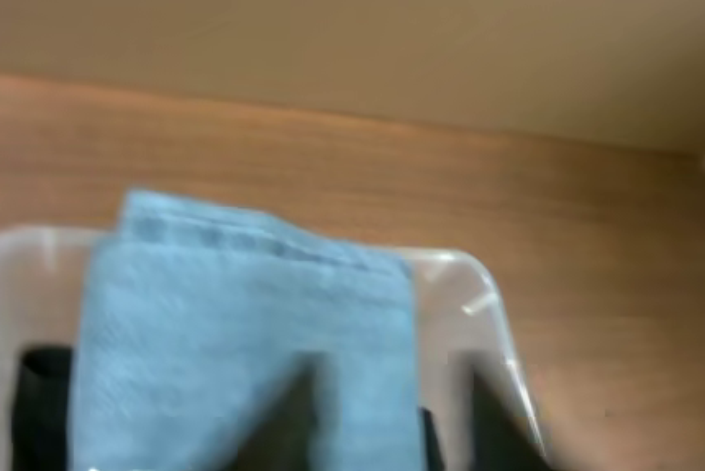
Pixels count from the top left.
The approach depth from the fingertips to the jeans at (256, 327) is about 12.1 cm.
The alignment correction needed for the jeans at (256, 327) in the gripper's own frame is 6.4 cm left and 9.3 cm down.
